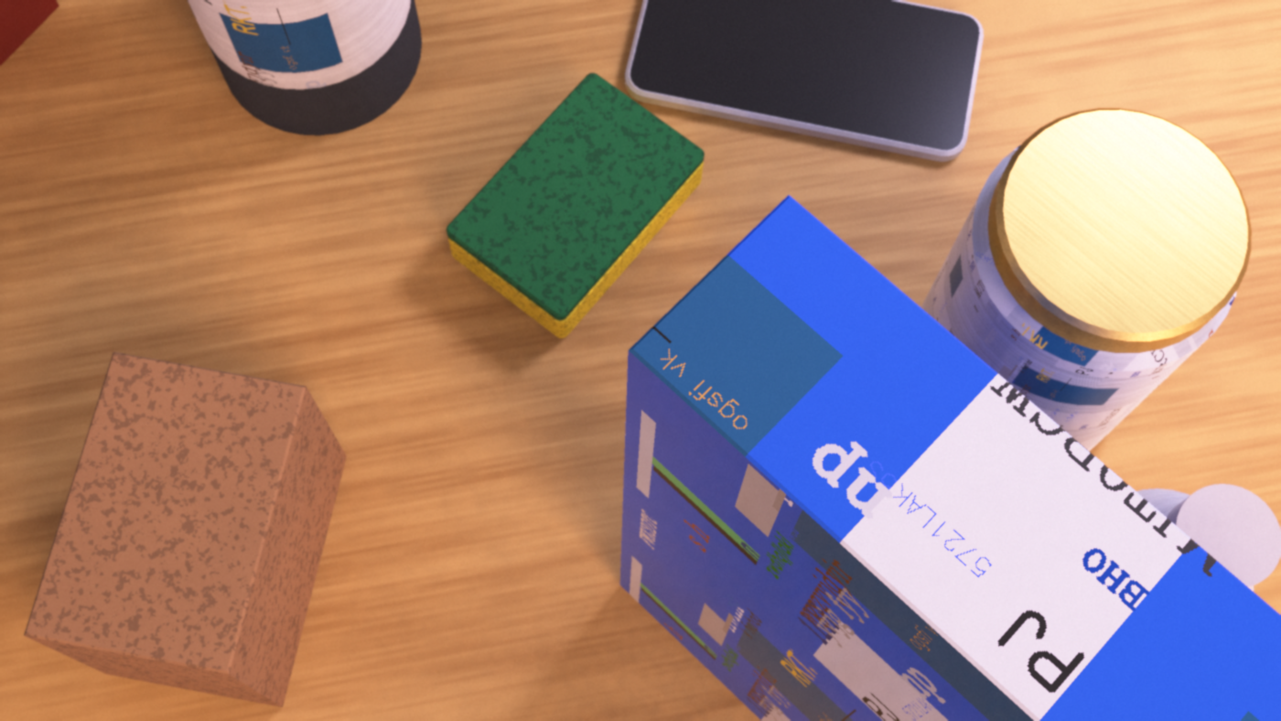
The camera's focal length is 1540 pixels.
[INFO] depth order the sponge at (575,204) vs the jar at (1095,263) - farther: the sponge
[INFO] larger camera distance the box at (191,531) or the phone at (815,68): the phone
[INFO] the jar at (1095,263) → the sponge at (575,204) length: 22.0 centimeters
